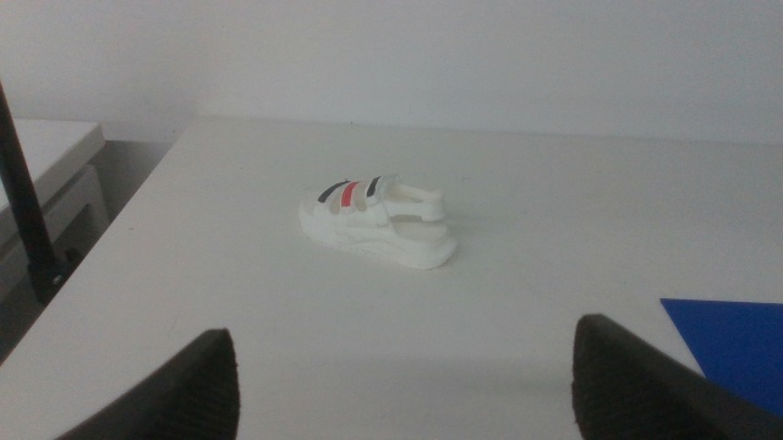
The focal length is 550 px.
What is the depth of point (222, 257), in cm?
40.6
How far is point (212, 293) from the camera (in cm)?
36.9
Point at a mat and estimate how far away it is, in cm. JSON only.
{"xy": [733, 336], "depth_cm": 35.1}
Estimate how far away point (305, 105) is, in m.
0.627
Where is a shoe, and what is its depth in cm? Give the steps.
Position in the image: (377, 223)
Endpoints: (315, 199), (451, 234)
Span in pixels = √((451 − 315)² + (234 − 199)²) = 140 px
Physical span ≈ 10.6 cm
Depth = focal length × physical span / span in pixels = 550 × 10.6 / 140 = 41.6 cm
